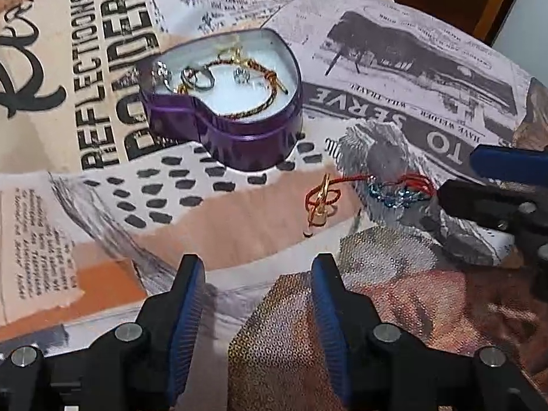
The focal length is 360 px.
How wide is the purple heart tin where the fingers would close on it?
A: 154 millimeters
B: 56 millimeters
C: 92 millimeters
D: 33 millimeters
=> C
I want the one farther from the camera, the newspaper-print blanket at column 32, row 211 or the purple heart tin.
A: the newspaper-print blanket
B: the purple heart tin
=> B
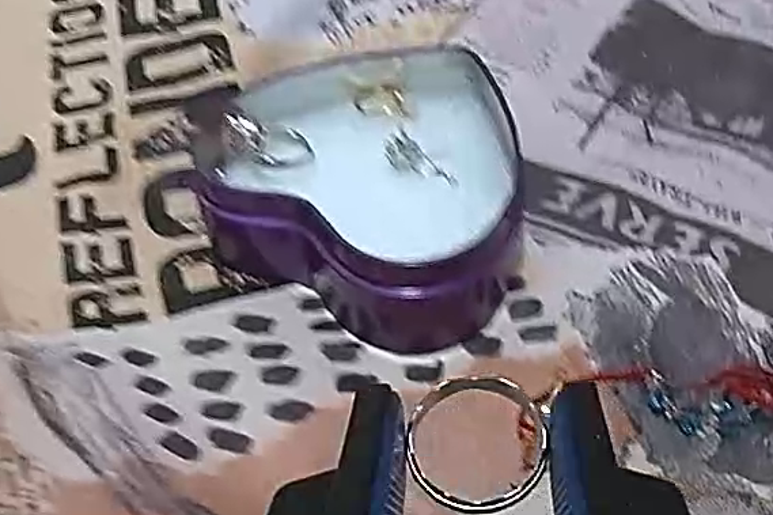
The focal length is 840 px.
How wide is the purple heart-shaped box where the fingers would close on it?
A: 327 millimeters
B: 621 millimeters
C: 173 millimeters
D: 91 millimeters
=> D
